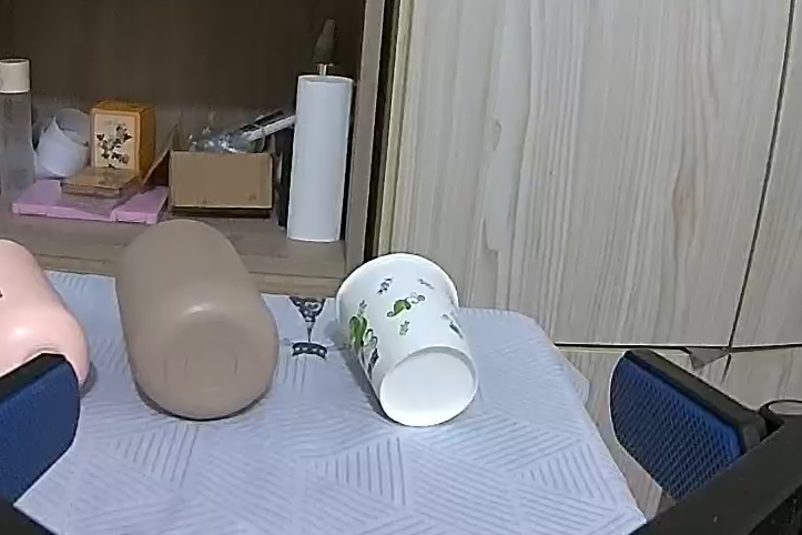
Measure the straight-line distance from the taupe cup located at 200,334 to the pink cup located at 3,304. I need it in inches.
3.9 inches or so.
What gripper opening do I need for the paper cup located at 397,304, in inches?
About 2.2 inches.
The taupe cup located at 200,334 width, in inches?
Best guess: 2.8 inches.
